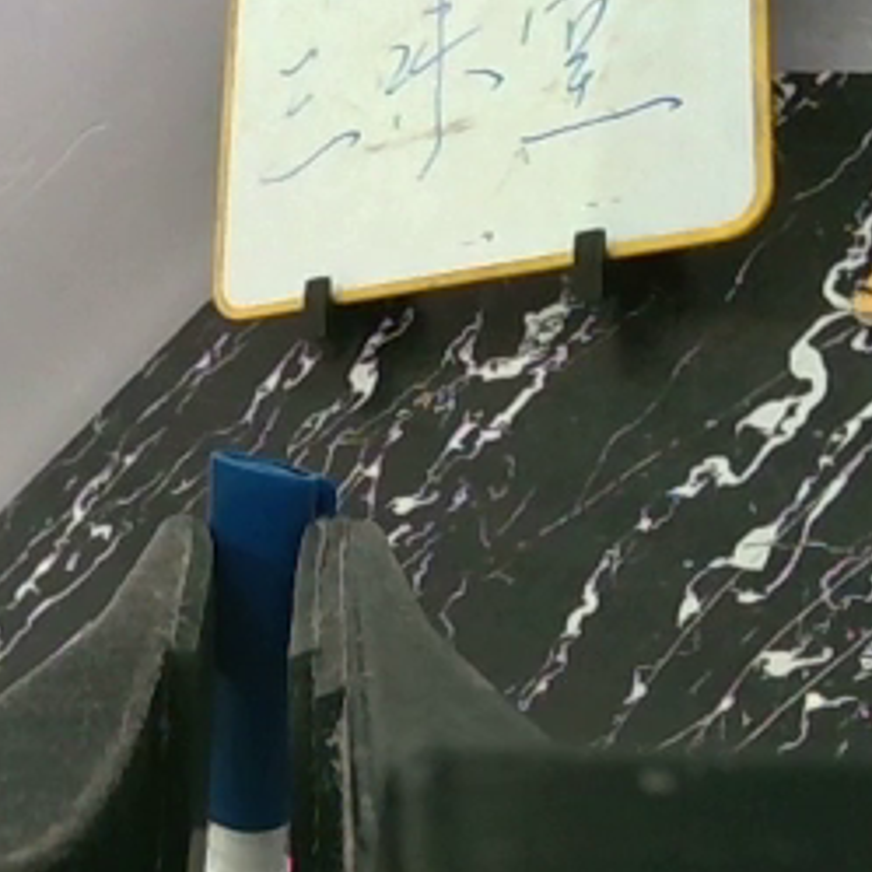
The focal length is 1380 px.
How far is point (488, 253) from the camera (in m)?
0.610
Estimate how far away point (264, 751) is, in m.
0.149
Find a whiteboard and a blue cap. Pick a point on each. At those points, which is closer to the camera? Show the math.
Whiteboard: pixel (495, 61), depth ≈ 63.2 cm
Blue cap: pixel (267, 506), depth ≈ 14.4 cm
Depths: 14.4 < 63.2
Closer: blue cap
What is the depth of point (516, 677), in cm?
46.8
